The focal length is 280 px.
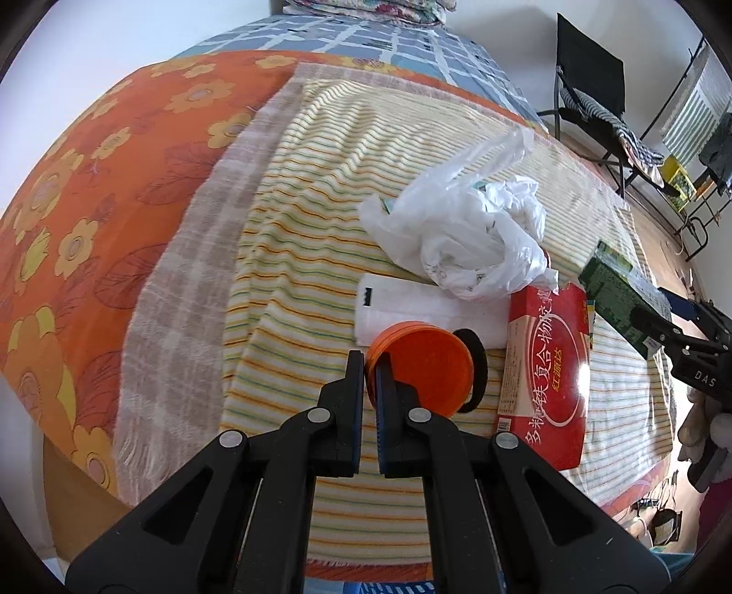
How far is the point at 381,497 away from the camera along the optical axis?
12.2 cm

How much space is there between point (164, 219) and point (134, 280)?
0.185ft

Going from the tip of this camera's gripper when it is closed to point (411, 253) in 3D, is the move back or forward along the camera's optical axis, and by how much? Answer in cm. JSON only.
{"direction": "forward", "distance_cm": 2.8}

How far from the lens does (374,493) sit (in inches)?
4.84

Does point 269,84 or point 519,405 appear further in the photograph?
point 269,84

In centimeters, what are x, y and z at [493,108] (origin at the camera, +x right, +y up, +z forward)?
(22.7, 32.5, 39.5)

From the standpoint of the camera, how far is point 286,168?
0.661 ft

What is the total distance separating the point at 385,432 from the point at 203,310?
0.129m

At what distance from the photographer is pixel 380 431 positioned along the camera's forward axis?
7.3 centimetres

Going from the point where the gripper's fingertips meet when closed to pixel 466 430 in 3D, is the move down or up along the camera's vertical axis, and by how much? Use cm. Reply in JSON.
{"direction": "down", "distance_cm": 4.9}

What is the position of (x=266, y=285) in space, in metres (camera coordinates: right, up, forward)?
(-0.058, 0.002, 0.156)

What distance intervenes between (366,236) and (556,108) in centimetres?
133.0

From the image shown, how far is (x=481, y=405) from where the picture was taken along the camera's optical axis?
152mm

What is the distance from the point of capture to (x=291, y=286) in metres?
0.160

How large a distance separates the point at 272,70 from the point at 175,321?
0.402 m

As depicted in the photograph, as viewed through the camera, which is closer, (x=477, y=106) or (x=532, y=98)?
(x=477, y=106)

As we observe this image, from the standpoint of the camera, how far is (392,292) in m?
0.155

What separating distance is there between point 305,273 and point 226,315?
0.177 ft

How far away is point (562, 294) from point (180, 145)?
36.6cm

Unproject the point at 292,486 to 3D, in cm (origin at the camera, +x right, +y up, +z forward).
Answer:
(-1.7, -4.4, 5.0)

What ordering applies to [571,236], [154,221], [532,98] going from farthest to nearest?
1. [532,98]
2. [571,236]
3. [154,221]

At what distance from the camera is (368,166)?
8.61 inches

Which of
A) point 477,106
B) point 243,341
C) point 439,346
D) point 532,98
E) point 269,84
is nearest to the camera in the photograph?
point 439,346

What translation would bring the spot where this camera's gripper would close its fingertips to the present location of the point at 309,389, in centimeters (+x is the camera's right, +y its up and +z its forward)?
(-3.0, -1.8, 0.8)

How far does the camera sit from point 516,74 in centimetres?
114.7

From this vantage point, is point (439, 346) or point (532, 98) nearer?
point (439, 346)

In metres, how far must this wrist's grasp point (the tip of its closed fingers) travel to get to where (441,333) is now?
0.040
